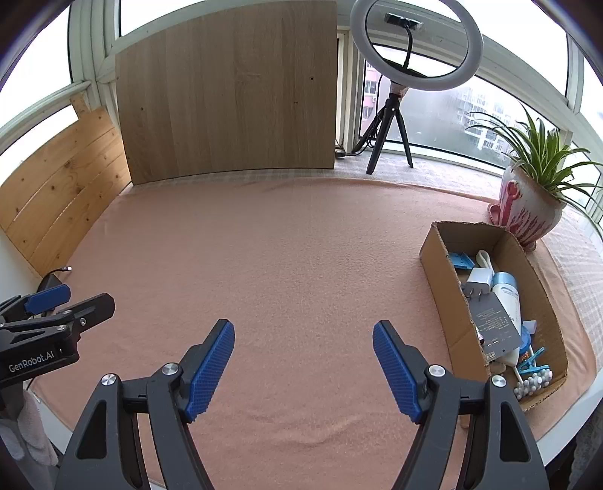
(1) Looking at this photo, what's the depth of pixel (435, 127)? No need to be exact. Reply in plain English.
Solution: Approximately 51cm.
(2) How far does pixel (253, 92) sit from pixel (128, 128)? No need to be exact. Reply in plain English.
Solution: ~35cm
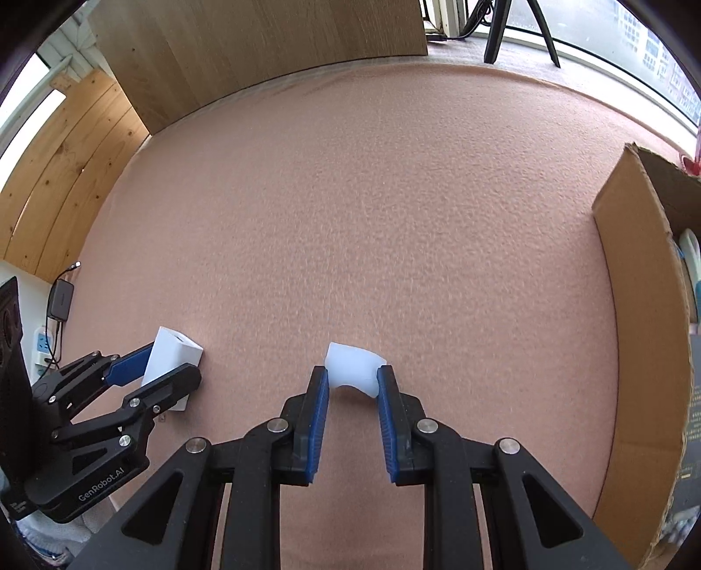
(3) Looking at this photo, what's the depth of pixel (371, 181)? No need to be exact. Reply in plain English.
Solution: Approximately 17cm.
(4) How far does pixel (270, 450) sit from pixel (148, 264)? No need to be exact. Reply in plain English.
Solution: ~25cm
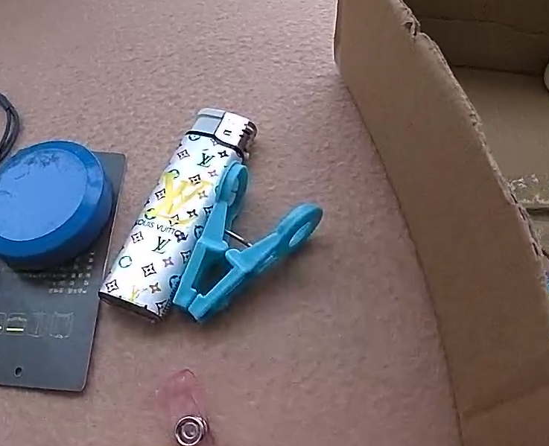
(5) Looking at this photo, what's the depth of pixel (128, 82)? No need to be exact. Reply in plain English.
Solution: Approximately 19cm.
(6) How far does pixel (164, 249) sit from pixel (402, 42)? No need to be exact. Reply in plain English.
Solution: ~9cm
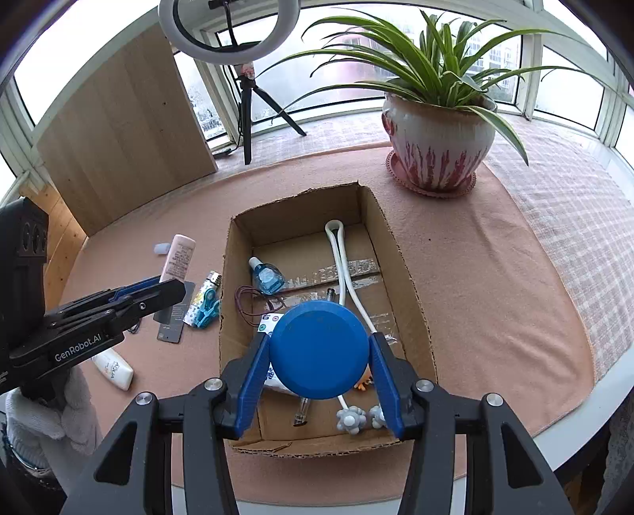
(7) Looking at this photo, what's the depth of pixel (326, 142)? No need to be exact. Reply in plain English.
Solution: Approximately 46cm.
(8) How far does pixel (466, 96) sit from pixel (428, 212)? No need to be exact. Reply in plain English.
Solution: ~17cm
